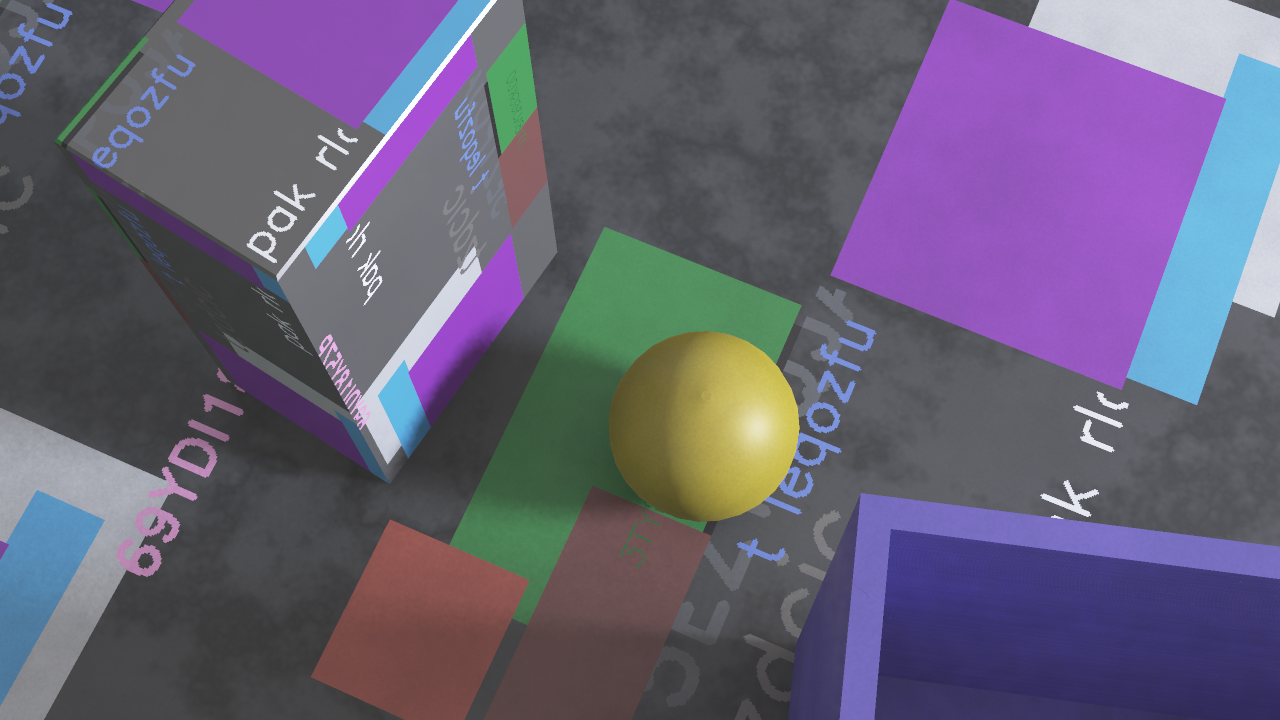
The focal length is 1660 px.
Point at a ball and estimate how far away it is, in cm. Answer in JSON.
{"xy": [703, 426], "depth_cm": 46.8}
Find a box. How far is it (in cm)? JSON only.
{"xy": [330, 197], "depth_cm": 37.2}
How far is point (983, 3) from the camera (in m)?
0.58
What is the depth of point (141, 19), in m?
0.58
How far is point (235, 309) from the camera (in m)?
0.42
